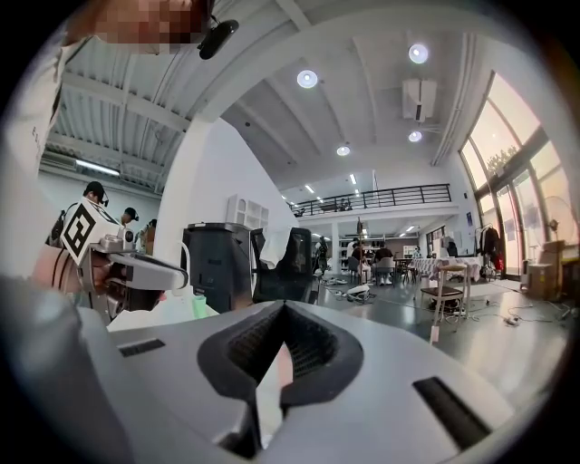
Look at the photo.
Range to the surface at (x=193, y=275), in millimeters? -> about 1039 millimeters
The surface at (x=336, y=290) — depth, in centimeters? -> about 292.9 centimeters
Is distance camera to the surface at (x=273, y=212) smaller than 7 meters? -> yes
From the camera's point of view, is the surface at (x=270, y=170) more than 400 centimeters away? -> yes
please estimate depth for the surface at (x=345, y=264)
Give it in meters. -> about 5.116 meters
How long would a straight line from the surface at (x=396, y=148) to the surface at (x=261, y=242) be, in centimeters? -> about 669.0 centimeters
